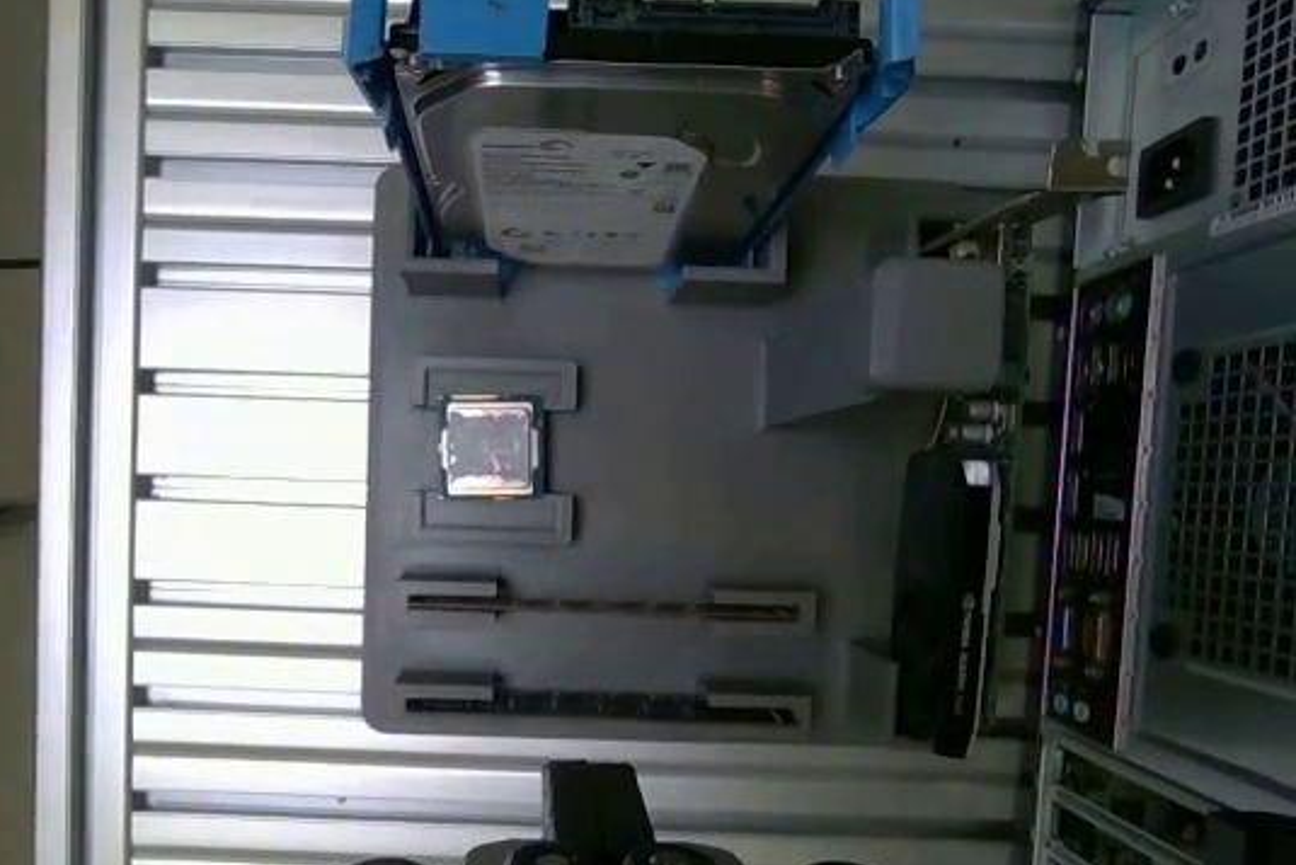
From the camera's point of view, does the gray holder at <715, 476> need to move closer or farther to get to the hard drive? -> closer
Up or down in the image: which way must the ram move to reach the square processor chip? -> up
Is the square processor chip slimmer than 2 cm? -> No.
